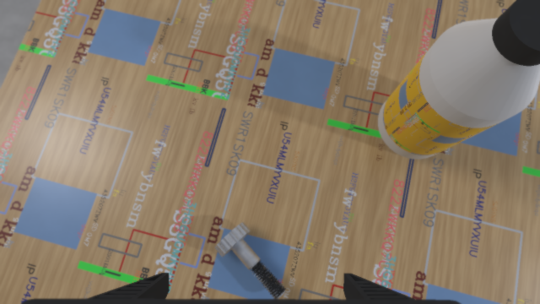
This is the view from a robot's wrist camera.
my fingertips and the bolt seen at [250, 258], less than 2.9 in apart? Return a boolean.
false
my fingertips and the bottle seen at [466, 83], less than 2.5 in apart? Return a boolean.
false
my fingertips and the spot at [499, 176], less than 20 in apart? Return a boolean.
true
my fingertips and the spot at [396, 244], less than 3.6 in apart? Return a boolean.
false
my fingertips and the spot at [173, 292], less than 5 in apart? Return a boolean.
false
